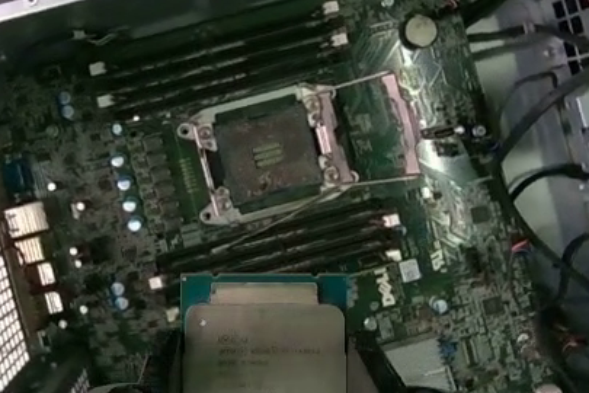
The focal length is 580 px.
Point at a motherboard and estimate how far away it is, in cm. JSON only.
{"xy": [301, 134], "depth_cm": 36.4}
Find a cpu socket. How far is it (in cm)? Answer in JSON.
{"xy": [269, 149], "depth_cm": 36.5}
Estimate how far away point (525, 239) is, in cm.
35.4
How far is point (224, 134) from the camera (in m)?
0.365
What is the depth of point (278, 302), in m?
0.158
